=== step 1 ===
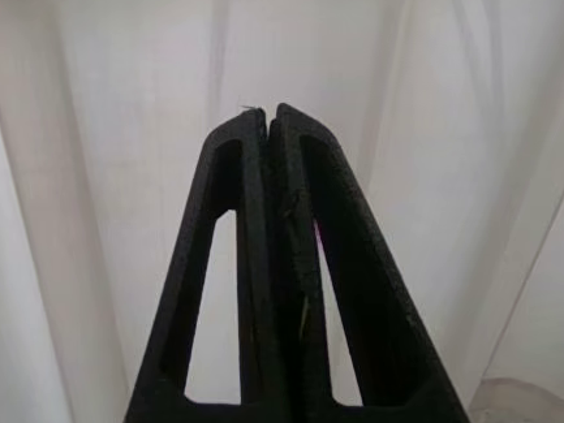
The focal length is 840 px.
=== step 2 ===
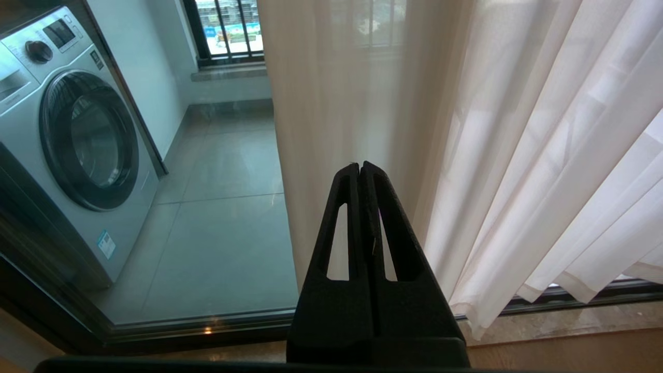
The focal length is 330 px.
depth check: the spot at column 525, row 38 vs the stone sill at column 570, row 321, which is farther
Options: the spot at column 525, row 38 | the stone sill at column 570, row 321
the stone sill at column 570, row 321

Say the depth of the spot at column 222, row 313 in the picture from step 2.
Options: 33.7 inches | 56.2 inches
33.7 inches

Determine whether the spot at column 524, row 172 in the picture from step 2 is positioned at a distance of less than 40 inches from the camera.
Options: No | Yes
Yes

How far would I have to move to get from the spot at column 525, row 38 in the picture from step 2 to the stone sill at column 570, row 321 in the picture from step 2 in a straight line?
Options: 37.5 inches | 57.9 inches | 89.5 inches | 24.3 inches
37.5 inches

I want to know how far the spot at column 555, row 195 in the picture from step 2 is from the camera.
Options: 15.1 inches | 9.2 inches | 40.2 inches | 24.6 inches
24.6 inches

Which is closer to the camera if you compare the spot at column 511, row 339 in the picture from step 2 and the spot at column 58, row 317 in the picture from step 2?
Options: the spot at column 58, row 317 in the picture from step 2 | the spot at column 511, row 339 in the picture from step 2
the spot at column 58, row 317 in the picture from step 2

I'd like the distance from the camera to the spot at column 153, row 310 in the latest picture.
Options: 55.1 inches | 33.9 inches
33.9 inches

